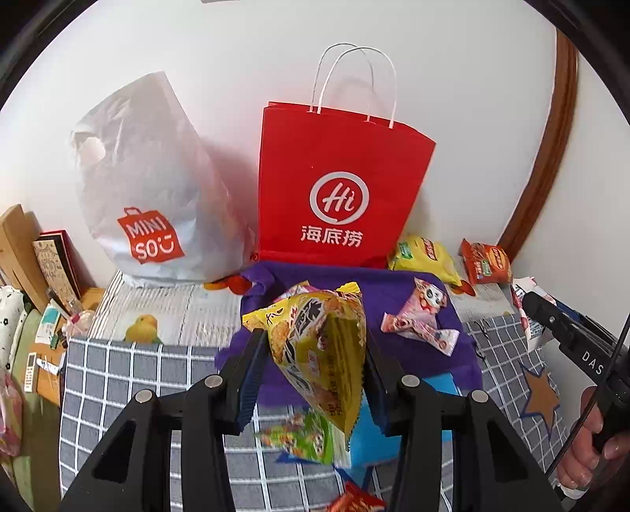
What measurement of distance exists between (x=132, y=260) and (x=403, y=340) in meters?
0.44

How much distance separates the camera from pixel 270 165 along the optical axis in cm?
28.6

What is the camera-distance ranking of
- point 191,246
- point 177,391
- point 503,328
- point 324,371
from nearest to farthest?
point 324,371, point 177,391, point 191,246, point 503,328

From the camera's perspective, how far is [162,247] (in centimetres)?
29.5

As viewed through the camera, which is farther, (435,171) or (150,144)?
(435,171)

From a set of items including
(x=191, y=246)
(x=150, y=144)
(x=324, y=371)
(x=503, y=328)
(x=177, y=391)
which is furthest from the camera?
(x=503, y=328)

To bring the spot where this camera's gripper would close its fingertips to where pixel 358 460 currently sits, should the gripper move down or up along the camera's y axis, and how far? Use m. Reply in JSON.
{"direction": "down", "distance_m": 0.143}

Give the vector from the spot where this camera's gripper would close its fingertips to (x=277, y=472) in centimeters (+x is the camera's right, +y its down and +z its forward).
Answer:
(-3.7, 18.3, 6.7)

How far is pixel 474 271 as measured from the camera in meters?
0.49

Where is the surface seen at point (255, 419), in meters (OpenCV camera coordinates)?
(-0.064, 0.169, 0.241)

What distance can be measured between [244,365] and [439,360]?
34.1 cm

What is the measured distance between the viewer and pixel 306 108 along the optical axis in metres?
0.31

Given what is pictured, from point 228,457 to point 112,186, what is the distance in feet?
1.12

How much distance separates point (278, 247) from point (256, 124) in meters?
0.21

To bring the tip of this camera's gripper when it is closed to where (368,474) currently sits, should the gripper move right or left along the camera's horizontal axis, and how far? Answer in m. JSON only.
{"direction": "right", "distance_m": 0.067}

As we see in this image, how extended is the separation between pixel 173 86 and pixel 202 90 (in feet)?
0.19

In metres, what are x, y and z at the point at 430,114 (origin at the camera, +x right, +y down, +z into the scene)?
(0.226, -0.301, 0.344)

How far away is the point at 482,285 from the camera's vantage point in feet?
1.64

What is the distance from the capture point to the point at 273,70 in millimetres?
279

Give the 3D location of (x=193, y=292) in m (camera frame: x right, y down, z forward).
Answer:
(-0.191, 0.031, 0.360)

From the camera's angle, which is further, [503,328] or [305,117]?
[503,328]

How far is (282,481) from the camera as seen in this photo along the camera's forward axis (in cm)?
19.0

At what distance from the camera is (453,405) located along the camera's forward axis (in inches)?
2.58

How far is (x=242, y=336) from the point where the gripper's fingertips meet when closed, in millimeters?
187

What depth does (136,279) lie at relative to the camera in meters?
0.34

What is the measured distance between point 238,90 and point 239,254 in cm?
27.8
